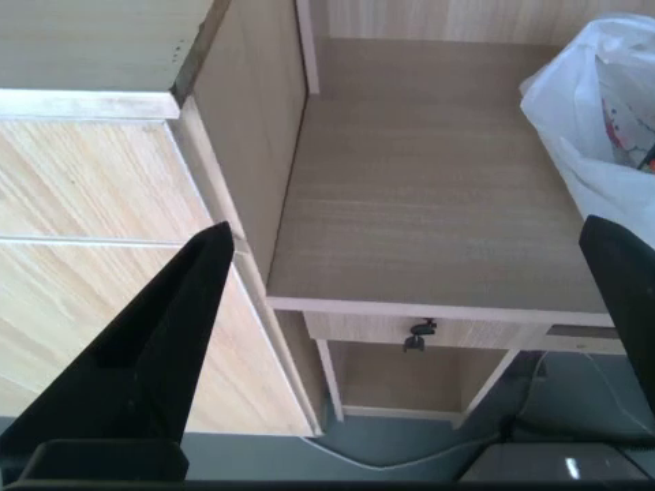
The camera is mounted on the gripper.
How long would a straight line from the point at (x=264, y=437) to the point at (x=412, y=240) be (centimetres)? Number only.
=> 74.2
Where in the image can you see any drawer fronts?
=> (x=49, y=314)
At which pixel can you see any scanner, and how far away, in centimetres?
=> Not in frame.
